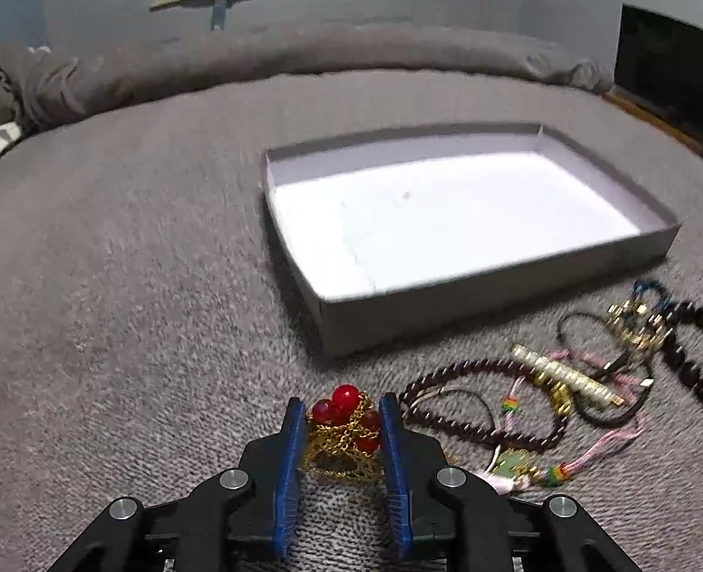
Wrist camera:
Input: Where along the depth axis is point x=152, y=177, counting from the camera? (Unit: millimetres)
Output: 329
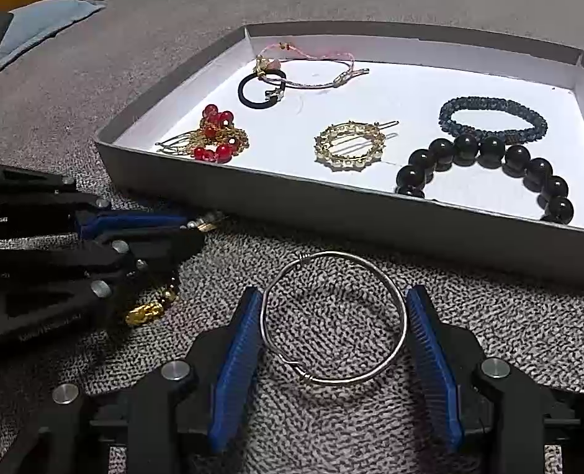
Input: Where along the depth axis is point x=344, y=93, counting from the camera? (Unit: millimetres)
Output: 251
